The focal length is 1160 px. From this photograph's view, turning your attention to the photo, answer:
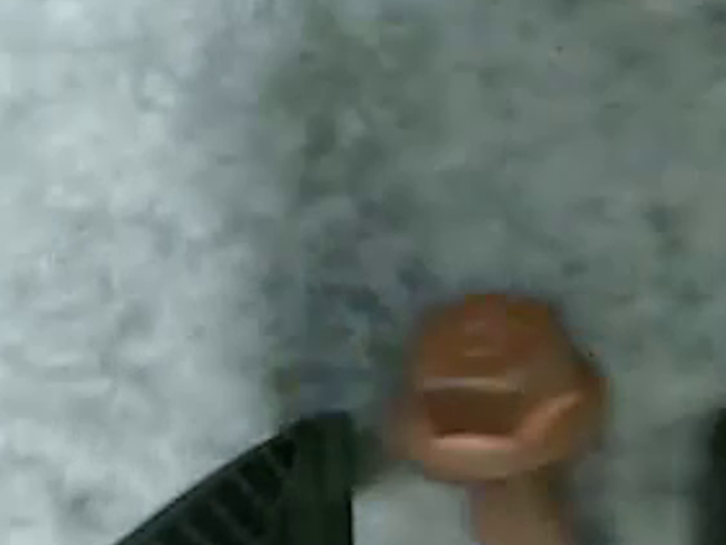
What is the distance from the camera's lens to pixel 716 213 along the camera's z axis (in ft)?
0.36

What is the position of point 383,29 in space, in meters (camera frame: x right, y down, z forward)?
(0.002, -0.022, 0.104)

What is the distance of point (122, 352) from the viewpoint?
11.8 cm

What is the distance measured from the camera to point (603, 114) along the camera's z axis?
0.11 m

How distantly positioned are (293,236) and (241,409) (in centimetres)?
2.0

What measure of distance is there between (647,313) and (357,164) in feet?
0.11

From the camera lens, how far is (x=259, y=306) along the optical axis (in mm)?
115

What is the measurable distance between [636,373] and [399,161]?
0.03 m

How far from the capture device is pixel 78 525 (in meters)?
0.13

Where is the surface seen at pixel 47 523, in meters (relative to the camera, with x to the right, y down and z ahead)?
(-0.034, 0.027, 0.127)

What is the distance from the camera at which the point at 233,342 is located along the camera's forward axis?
4.61 inches

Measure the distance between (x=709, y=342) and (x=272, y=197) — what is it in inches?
1.81

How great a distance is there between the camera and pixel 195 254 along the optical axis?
0.11m

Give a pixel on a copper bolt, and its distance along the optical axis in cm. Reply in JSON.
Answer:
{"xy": [515, 538], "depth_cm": 11.6}

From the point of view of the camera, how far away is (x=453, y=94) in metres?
0.11

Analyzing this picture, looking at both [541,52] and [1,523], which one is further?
[1,523]
